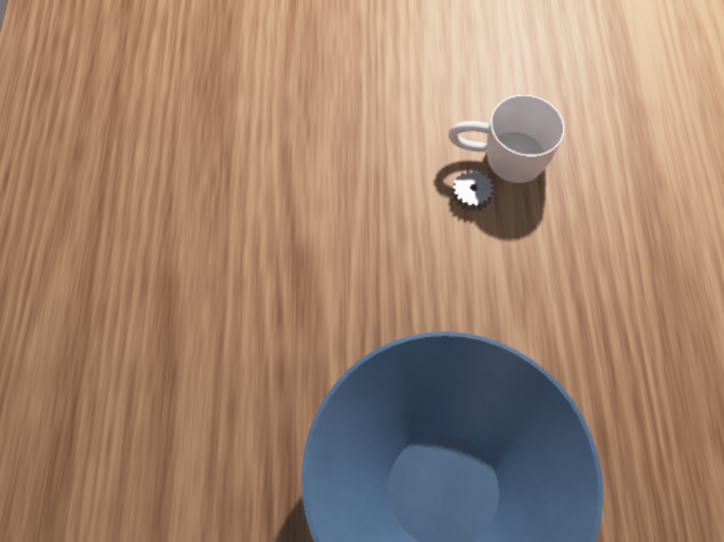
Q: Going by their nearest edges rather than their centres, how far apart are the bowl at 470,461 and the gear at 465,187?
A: Approximately 7 inches
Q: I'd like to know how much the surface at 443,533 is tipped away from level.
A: Approximately 0 deg
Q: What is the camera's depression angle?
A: Approximately 66 deg
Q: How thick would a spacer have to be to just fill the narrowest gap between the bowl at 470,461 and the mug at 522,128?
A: Approximately 8 inches
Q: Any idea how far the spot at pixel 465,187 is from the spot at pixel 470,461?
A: Approximately 11 inches
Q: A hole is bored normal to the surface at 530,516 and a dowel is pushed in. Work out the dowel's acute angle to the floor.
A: Approximately 46 deg
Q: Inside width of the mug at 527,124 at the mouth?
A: Approximately 3 inches
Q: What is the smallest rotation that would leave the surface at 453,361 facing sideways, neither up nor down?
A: Approximately 46 deg
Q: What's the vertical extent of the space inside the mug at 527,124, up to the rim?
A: Approximately 2 inches
